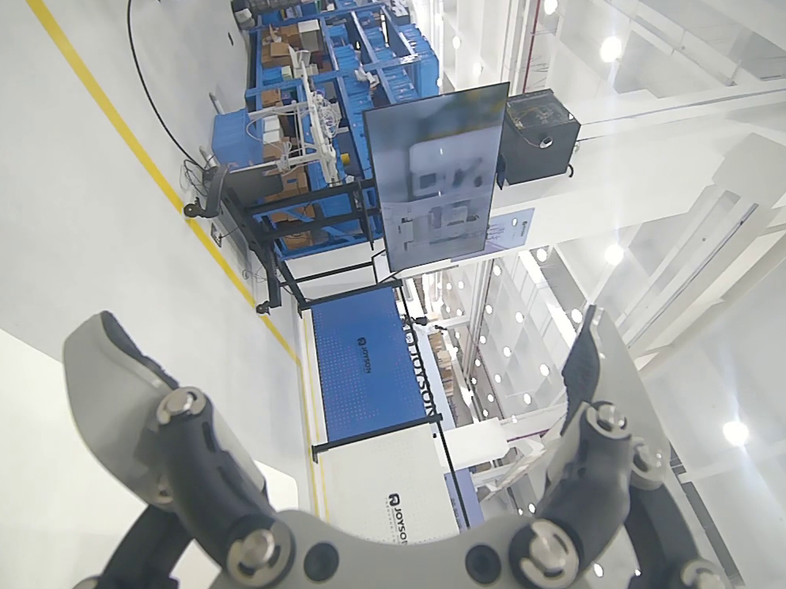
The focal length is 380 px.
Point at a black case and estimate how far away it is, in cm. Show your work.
Pixel: (542, 137)
Opposite edges: (533, 180), (547, 89)
Apparent size = sqrt((547 - 533)**2 + (180 - 89)**2) = 92 px
True size ~ 84.4 cm
Distance = focal length * true size / apparent size = 380 * 84.4 / 92 = 348.6 cm
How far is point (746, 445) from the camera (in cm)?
419.3
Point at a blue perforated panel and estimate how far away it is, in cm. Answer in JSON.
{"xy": [362, 362], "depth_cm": 368.9}
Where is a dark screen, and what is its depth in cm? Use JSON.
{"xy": [432, 179], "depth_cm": 252.7}
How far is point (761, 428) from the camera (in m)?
4.059
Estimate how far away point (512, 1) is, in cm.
454.5
